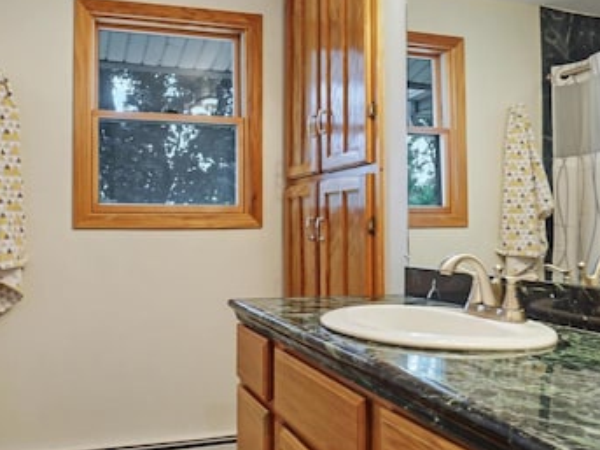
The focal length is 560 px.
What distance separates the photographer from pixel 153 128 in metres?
2.55

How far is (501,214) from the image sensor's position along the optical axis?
155 cm

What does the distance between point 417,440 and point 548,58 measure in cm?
100

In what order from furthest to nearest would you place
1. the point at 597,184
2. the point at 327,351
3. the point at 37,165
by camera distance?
the point at 37,165, the point at 597,184, the point at 327,351

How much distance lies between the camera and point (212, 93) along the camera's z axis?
2.67m

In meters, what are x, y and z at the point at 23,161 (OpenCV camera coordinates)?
(-1.17, -0.27, 2.27)

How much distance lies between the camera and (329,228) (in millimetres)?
2229

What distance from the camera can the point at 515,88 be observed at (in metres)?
1.50

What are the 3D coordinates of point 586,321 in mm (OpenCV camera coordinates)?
(617, 209, 1293)

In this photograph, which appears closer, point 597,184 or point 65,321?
point 597,184

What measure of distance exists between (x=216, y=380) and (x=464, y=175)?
1.50 meters

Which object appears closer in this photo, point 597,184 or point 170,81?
point 597,184

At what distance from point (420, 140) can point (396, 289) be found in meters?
0.51

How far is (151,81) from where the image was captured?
2.57 m

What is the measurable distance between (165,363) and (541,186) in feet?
5.71

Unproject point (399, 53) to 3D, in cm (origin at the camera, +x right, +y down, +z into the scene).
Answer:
(32, -56, 188)

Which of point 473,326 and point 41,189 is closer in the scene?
point 473,326

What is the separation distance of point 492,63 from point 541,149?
11.4 inches

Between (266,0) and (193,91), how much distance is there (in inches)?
21.8

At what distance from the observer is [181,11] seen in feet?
8.22

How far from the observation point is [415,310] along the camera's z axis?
1.48m

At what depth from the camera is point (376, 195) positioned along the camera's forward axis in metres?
1.94

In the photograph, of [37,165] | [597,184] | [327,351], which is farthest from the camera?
[37,165]
